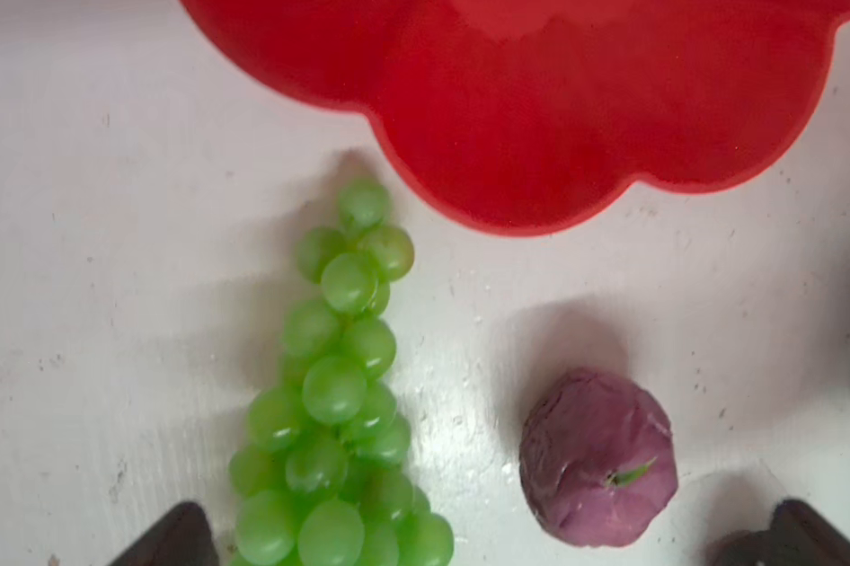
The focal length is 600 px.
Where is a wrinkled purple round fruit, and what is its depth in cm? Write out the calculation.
Pixel: (594, 447)
Edge pixels: (520, 457), (673, 457)
Size in the image = 673 - 520 = 153 px
Physical size: about 5.5 cm
Depth = focal length * physical size / size in the image = 600 * 5.5 / 153 = 21.6 cm
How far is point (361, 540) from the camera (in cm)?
17.5
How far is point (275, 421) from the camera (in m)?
0.182
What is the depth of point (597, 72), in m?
0.226
